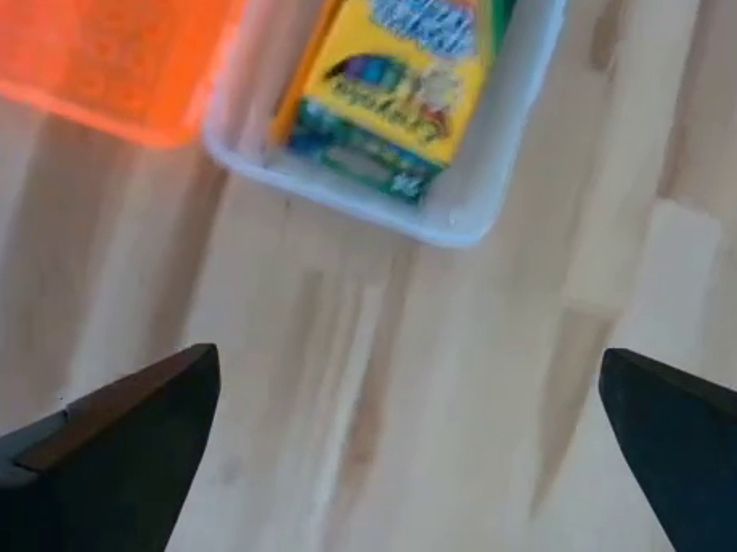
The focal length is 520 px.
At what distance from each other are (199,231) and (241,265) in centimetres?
2.5

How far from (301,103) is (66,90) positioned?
4.38 inches

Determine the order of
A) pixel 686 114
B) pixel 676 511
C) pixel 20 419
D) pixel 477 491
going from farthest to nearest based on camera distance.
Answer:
pixel 686 114 → pixel 477 491 → pixel 20 419 → pixel 676 511

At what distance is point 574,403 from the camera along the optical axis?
0.272 m

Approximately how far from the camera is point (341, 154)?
0.828 feet

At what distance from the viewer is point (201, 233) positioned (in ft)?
0.819

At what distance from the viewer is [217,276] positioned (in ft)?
0.819

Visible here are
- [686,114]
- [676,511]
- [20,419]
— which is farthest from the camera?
[686,114]

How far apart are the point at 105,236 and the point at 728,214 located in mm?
331

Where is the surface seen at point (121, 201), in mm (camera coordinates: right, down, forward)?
(-116, -35, 245)

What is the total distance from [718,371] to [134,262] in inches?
12.37

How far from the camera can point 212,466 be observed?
0.245 metres

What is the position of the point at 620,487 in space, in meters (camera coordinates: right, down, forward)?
(0.135, 0.113, 0.275)

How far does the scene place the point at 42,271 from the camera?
0.783 ft

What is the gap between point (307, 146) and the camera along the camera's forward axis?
25.0cm

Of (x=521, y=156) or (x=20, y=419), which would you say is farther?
(x=521, y=156)

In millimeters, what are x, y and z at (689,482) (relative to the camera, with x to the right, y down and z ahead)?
(51, 33, 82)

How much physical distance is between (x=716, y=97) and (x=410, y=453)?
26.3 centimetres

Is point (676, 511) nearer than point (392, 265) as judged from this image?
Yes

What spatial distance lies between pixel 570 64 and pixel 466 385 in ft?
0.596

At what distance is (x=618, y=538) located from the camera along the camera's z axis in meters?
0.273

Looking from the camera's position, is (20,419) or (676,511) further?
(20,419)

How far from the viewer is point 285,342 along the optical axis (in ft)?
0.829
